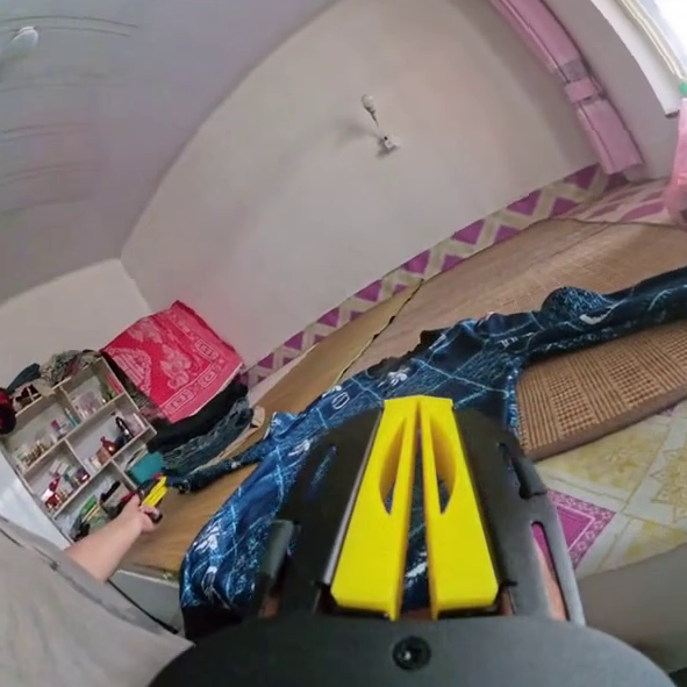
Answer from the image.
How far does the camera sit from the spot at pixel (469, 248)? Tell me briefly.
Estimated at 2.03 m.
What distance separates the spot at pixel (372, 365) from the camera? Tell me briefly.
Its depth is about 0.92 m.
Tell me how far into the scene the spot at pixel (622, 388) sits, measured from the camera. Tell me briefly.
Looks like 0.23 m.
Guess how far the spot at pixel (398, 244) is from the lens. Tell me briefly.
The depth is 2.22 m.
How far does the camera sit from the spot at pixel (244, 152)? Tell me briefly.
2.41 m, roughly.
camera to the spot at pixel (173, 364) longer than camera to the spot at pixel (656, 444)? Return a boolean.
true
